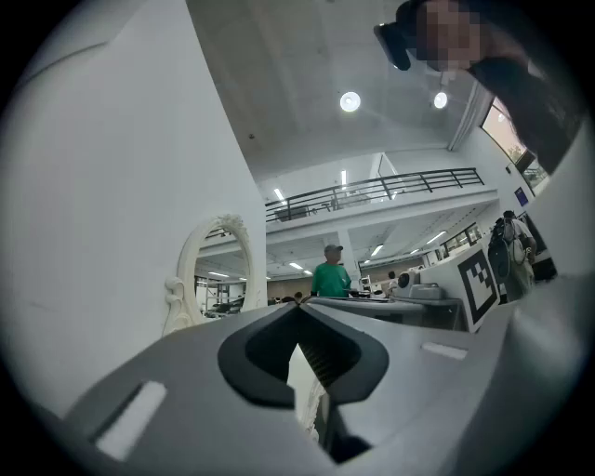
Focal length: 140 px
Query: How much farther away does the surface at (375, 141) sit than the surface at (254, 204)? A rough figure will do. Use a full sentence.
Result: Taking the surface at (254, 204) as the reference, the surface at (375, 141) is farther away by 8 feet.
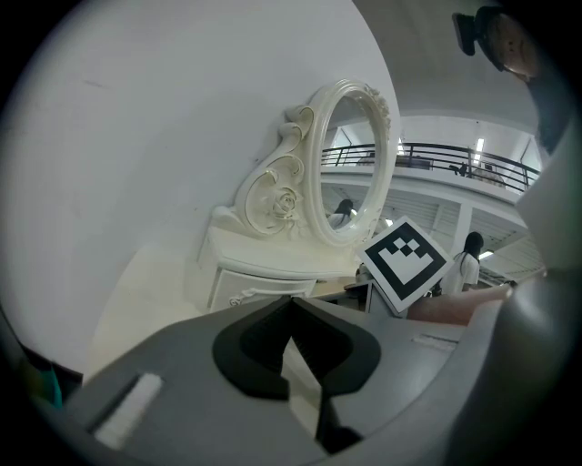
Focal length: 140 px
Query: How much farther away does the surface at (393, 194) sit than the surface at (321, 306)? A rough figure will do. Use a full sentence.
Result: Taking the surface at (321, 306) as the reference, the surface at (393, 194) is farther away by 9 feet.
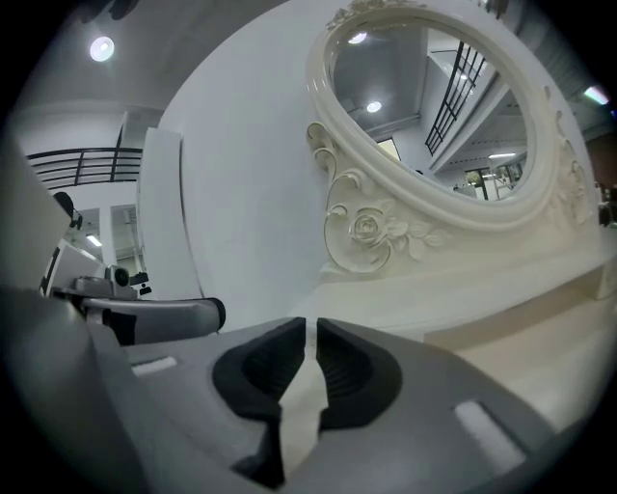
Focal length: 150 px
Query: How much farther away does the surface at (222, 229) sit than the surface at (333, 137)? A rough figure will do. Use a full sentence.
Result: Taking the surface at (333, 137) as the reference, the surface at (222, 229) is farther away by 1 foot.
